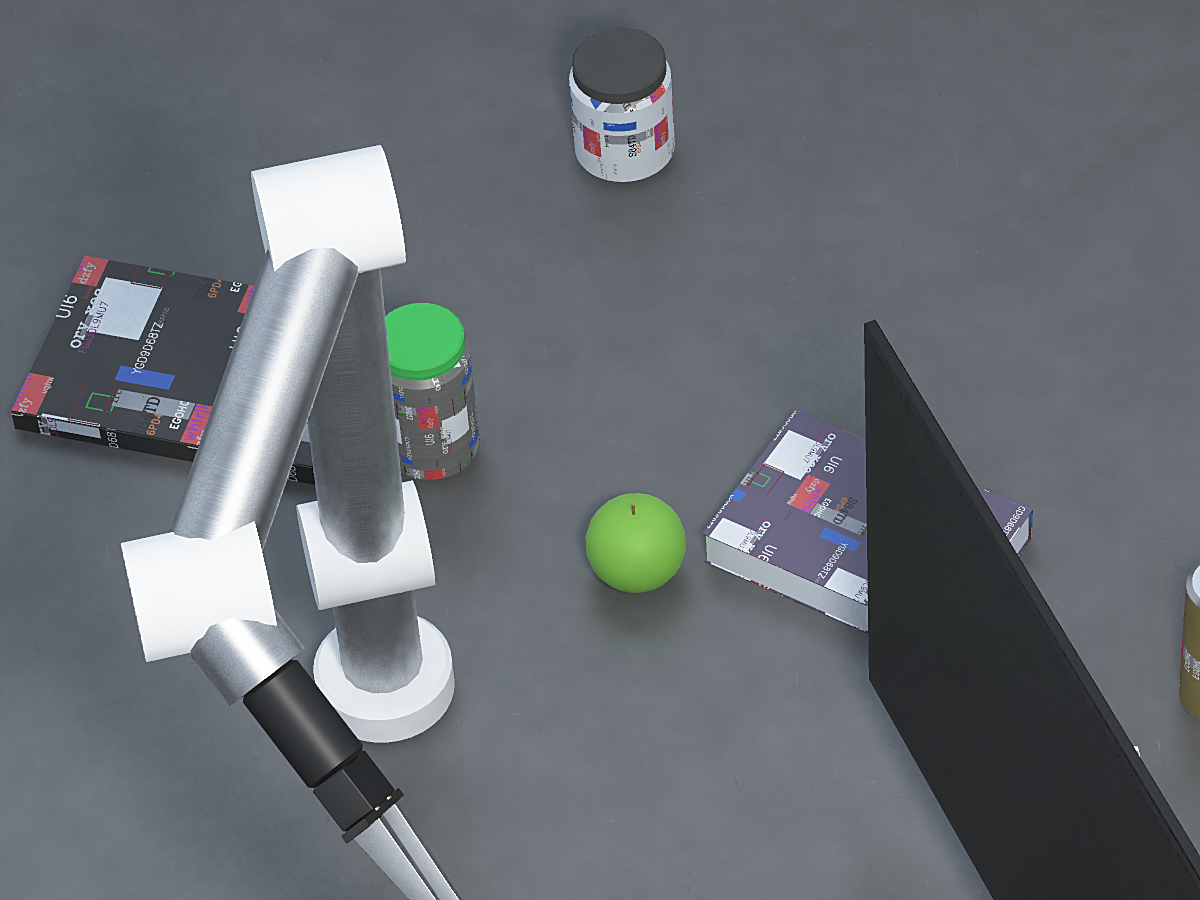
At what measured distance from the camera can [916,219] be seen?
3761mm

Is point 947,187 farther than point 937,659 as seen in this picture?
Yes

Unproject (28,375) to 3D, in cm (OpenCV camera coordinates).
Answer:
(-44.4, -5.8, 367.5)

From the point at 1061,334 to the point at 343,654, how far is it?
644 millimetres

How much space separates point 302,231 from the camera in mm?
2969

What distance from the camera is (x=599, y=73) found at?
12.263 ft

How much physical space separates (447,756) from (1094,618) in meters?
0.489

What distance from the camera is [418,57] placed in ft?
12.822

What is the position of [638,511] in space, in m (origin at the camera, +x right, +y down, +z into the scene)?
(0.028, 0.045, 3.492)

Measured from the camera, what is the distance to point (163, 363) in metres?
3.675

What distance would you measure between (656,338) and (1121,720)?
20.11 inches

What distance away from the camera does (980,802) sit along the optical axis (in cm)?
315.9

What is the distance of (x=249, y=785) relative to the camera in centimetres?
343.3

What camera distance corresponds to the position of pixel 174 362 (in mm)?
3675

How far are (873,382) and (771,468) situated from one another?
1.609 ft

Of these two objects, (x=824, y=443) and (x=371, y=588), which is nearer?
(x=371, y=588)

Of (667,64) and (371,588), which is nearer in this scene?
(371,588)
